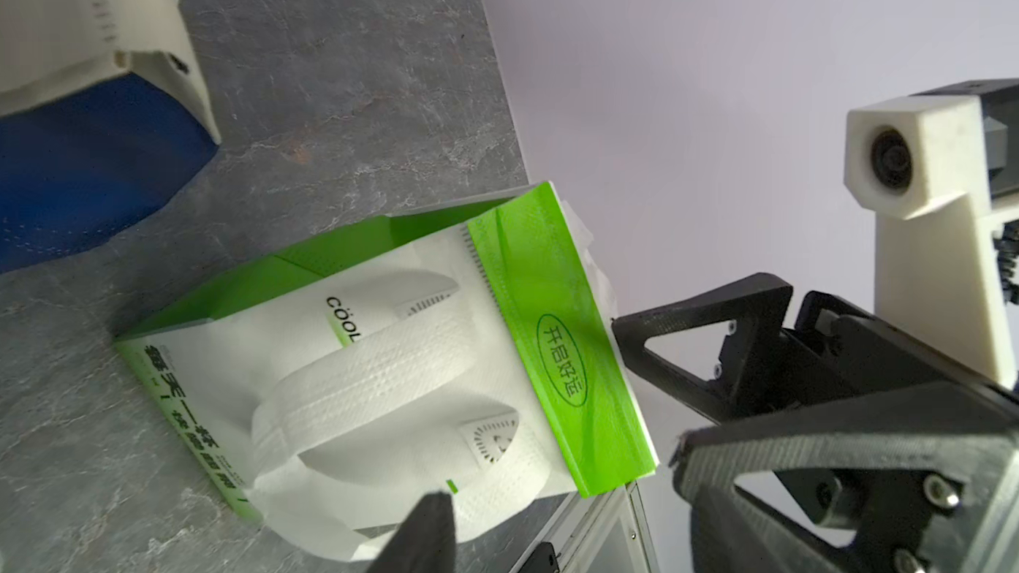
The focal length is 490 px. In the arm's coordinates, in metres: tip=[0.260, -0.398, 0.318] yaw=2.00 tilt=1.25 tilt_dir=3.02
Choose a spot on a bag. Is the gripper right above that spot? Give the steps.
Bag: pixel (399, 363)
Going straight down, the gripper lands at: (41, 516)
Offset right in the picture ≈ 0.026 m
Offset up in the picture ≈ 0.045 m
Picture right, in the arm's axes = (cos(yaw), sin(yaw)) = (cos(2.00), sin(2.00)) = (-0.416, 0.909)
Picture up, in the arm's axes = (-sin(yaw), cos(yaw)) = (-0.909, -0.416)
Move = offset right · picture right + offset up · picture up = 0.026 · (-0.416, 0.909) + 0.045 · (-0.909, -0.416) = (-0.052, 0.005) m
Target = tip + move = (0.260, -0.398) + (-0.052, 0.005) = (0.208, -0.393) m
Distance to move = √((-0.052)² + 0.005²) = 0.052 m
Lined up (within 0.02 m)? 0.052 ≥ 0.02, so no
